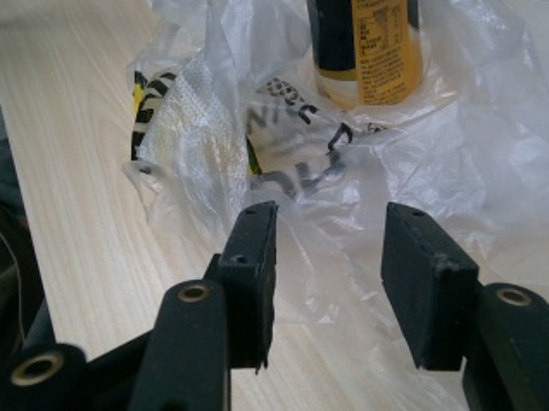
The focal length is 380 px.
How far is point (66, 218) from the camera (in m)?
0.23
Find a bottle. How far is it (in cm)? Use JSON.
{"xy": [365, 37], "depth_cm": 17.6}
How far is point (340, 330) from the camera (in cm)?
15.3
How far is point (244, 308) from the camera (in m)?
0.07
